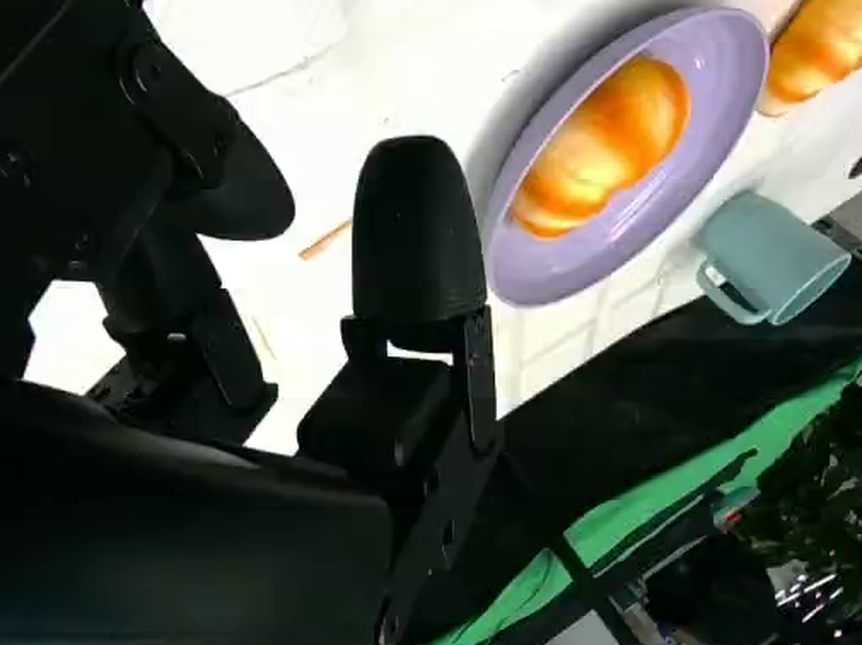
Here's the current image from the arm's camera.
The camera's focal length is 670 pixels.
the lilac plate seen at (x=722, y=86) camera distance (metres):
0.38
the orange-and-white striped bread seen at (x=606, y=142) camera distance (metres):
0.31
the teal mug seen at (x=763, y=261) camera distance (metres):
0.52
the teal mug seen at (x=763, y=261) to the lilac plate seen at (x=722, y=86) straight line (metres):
0.19
